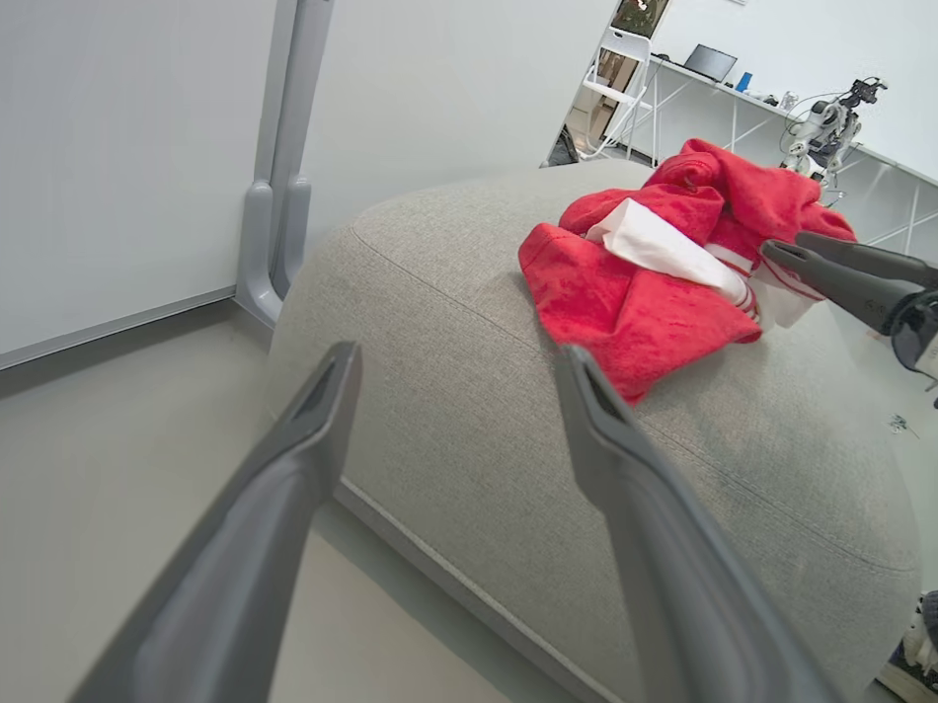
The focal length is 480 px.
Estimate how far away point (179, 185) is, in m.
0.542
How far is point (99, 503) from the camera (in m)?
0.470
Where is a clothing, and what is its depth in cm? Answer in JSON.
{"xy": [652, 321], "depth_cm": 30.6}
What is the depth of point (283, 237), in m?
0.712
